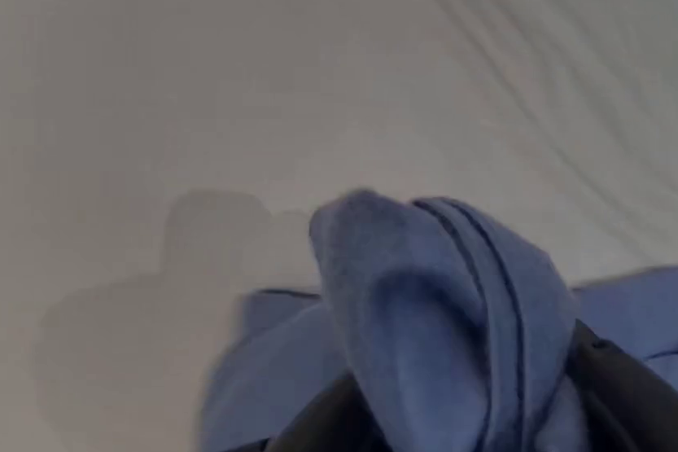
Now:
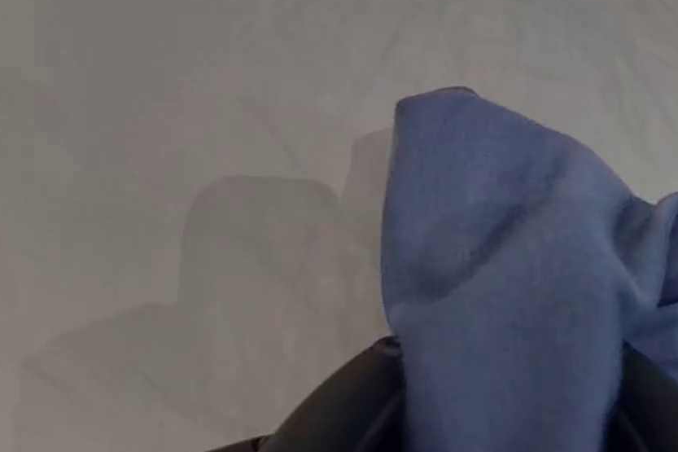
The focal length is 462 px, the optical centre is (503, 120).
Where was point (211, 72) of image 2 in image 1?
[120, 198]
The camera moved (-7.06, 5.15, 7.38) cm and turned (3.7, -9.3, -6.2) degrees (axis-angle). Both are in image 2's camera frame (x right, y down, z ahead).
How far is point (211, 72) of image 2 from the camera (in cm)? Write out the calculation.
Match in image 1: (120, 198)
Lens distortion: too large to triangulate
Estimated depth ~ 14.4 cm
